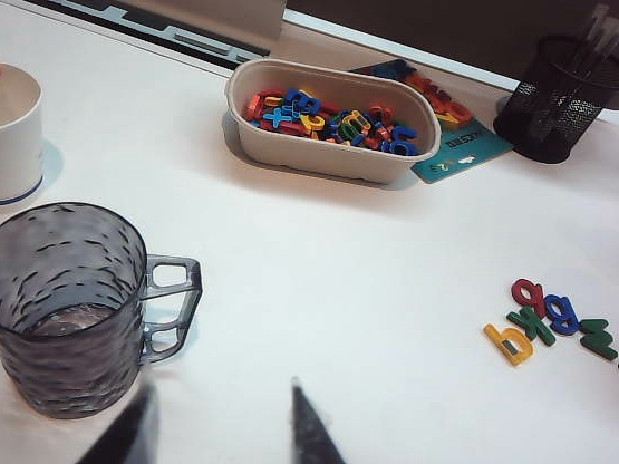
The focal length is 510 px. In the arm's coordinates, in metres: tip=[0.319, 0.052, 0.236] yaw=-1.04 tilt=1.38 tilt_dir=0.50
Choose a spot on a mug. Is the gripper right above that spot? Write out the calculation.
Mug: pixel (61, 302)
Going straight down, the gripper lands: below the picture
Error right in the picture ~ -0.089 m
Error up in the picture ~ 0.136 m
Picture right, in the arm's axes = (cos(yaw), sin(yaw)) = (cos(-1.04), sin(-1.04)) = (0.506, -0.862)
Picture up, in the arm's axes = (-sin(yaw), cos(yaw)) = (0.862, 0.506)
Move = error right * picture right + error up * picture up = -0.089 * (0.506, -0.862) + 0.136 * (0.862, 0.506) = (0.072, 0.146) m
Goal = tip + move = (0.319, 0.052) + (0.072, 0.146) = (0.391, 0.198) m
Length of the move = sqrt(0.072**2 + 0.146**2) = 0.163 m
Lined up (within 0.02 m)? 0.163 >= 0.02, so no
